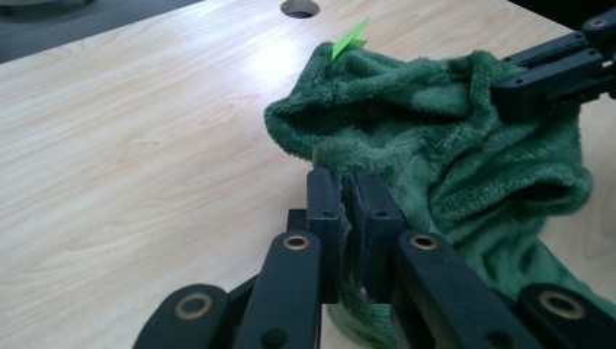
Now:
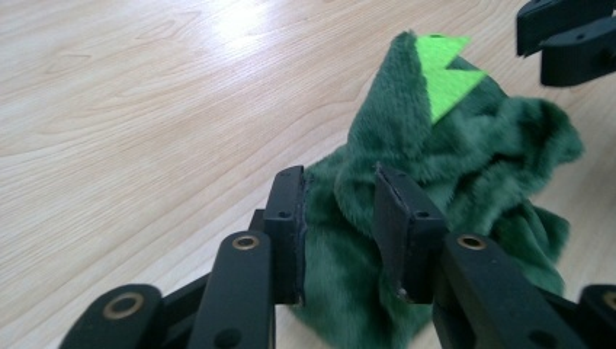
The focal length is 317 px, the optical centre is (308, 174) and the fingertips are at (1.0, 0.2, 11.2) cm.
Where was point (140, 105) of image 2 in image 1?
[202, 194]
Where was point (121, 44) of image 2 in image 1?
[185, 130]
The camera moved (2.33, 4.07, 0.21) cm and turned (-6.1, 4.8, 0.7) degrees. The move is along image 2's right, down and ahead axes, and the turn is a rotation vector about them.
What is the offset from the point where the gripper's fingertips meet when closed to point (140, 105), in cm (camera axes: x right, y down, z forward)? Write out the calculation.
Same point in image 1: (202, 194)
Lens distortion: small
With the camera's turn undone = (202, 194) rotated by (6.1, -4.8, -0.7) degrees = (172, 162)
Shift in y = 162 − 105 = 57 px
Pixels from centre = 162 − 174 = -12 px
Depth = (focal length × move down − pixels from centre × move ahead) ÷ shift = (317 × 4.07 − (-12) × 0.21) ÷ 57 = (1290.19 − (-2.52)) ÷ 57 = 1292.71 ÷ 57 = 22.7 cm
Right of the camera = (x − centre x) × depth ÷ focal length = (140 − 308) × 22.7 ÷ 317 = -12.0 cm
Down from the camera = (y − centre y) × depth ÷ focal length = (105 − 174) × 22.7 ÷ 317 = -4.9 cm
Offset = (right, down, depth) − fingertips = (-12.0, -4.9, 22.7) − (1.0, 0.2, 11.2) = (-13.0, -5.1, 11.5) cm
If I closed now, would that point be between the fingertips? no
